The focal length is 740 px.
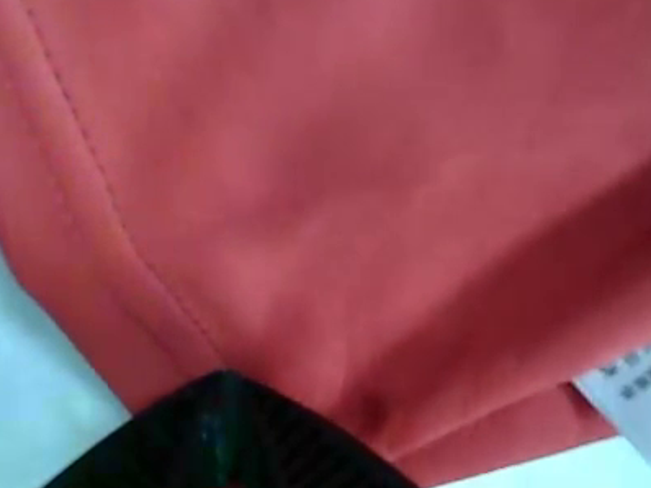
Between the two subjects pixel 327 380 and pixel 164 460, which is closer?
pixel 164 460

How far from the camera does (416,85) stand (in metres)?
0.12

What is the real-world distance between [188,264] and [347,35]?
0.04 metres

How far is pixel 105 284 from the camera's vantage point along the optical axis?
118mm

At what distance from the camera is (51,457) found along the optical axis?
0.13 metres

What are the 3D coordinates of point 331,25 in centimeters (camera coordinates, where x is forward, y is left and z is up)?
(11.0, -0.1, 3.2)

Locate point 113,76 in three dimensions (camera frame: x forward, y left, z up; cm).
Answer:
(10.9, 3.1, 2.5)

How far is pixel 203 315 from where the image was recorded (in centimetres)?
11.9

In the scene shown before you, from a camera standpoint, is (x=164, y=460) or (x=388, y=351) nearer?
(x=164, y=460)

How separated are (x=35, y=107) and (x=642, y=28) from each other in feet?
0.30

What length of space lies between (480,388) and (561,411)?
0.59 inches

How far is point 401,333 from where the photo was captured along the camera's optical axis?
125 mm

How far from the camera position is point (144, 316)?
0.391ft

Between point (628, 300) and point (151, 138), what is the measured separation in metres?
0.08

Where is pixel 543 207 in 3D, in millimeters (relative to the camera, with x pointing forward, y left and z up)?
(123, -35, 6)

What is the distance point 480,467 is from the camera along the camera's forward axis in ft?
0.41

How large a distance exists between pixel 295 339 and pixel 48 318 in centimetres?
4.2

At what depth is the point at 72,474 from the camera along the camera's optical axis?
0.10 m

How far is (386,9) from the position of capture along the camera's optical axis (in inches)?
4.35
